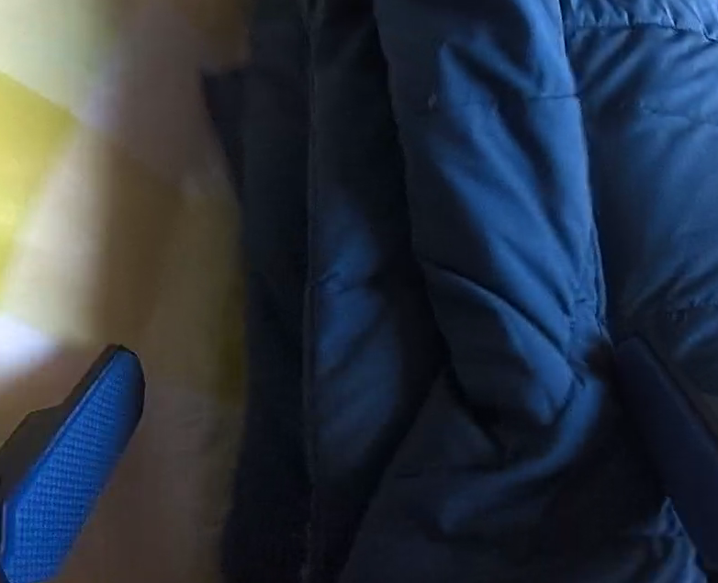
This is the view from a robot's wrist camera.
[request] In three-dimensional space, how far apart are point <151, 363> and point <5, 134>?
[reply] 64 mm
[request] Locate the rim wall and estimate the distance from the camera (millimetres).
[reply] I can't spot any rim wall.
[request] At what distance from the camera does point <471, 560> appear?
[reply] 86 mm
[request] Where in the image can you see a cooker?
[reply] I don't see any cooker in this image.
